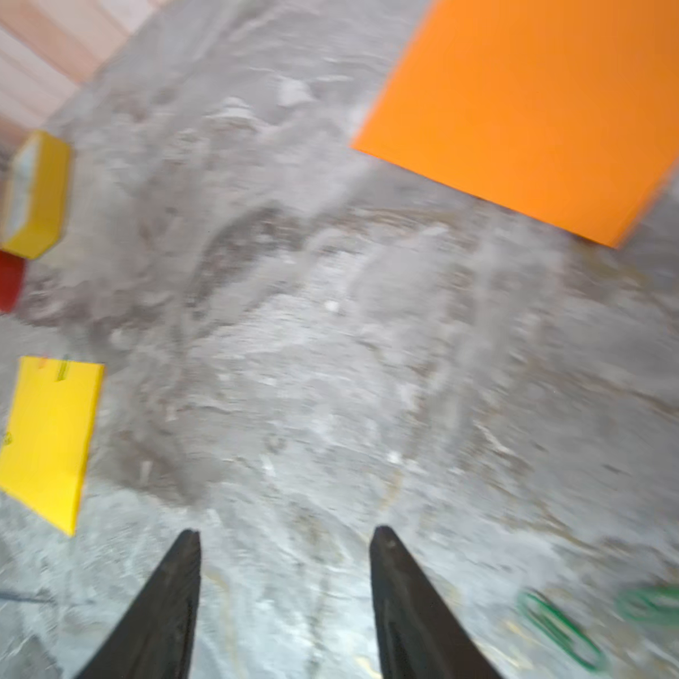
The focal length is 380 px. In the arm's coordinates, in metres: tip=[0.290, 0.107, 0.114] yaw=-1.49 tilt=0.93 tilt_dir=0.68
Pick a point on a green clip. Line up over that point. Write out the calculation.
Green clip: pixel (662, 604)
Going straight down, the gripper lands at: (427, 502)
Gap right in the picture ≈ 0.076 m
Gap up in the picture ≈ -0.024 m
Picture right, in the arm's axes = (cos(yaw), sin(yaw)) = (cos(-1.49), sin(-1.49)) = (0.081, -0.997)
Picture up, in the arm's axes = (-sin(yaw), cos(yaw)) = (0.997, 0.081)
Move = gap right * picture right + gap up * picture up = 0.076 * (0.081, -0.997) + (-0.024) * (0.997, 0.081) = (-0.018, -0.078) m
Target = tip + move = (0.290, 0.107) + (-0.018, -0.078) = (0.272, 0.029) m
Distance to move = sqrt((-0.018)^2 + (-0.078)^2) = 0.080 m
Lined up to begin with (within 0.02 m)? 0.080 >= 0.02, so no
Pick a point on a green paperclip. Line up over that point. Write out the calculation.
Green paperclip: pixel (542, 614)
Going straight down, the gripper lands at: (427, 502)
Gap right in the picture ≈ 0.040 m
Gap up in the picture ≈ -0.034 m
Picture right, in the arm's axes = (cos(yaw), sin(yaw)) = (cos(-1.49), sin(-1.49)) = (0.081, -0.997)
Picture up, in the arm's axes = (-sin(yaw), cos(yaw)) = (0.997, 0.081)
Move = gap right * picture right + gap up * picture up = 0.040 * (0.081, -0.997) + (-0.034) * (0.997, 0.081) = (-0.031, -0.043) m
Target = tip + move = (0.290, 0.107) + (-0.031, -0.043) = (0.259, 0.064) m
Distance to move = sqrt((-0.031)^2 + (-0.043)^2) = 0.053 m
Lined up to begin with (within 0.02 m)? 0.053 >= 0.02, so no
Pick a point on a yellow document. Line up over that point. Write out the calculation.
Yellow document: pixel (40, 468)
Going straight down, the gripper lands at: (427, 502)
Gap right in the picture ≈ -0.418 m
Gap up in the picture ≈ -0.002 m
Picture right, in the arm's axes = (cos(yaw), sin(yaw)) = (cos(-1.49), sin(-1.49)) = (0.081, -0.997)
Picture up, in the arm's axes = (-sin(yaw), cos(yaw)) = (0.997, 0.081)
Move = gap right * picture right + gap up * picture up = -0.418 * (0.081, -0.997) + (-0.002) * (0.997, 0.081) = (-0.036, 0.417) m
Target = tip + move = (0.290, 0.107) + (-0.036, 0.417) = (0.254, 0.524) m
Distance to move = sqrt((-0.036)^2 + 0.417^2) = 0.419 m
Lined up to begin with (within 0.02 m)? 0.419 >= 0.02, so no
